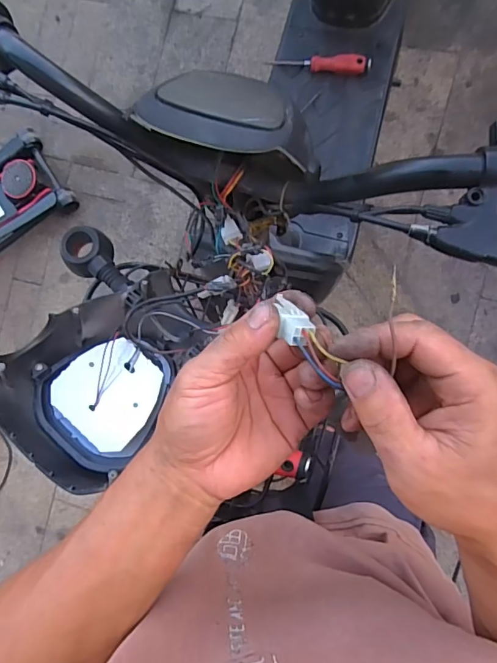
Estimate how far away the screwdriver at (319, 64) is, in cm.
90.8
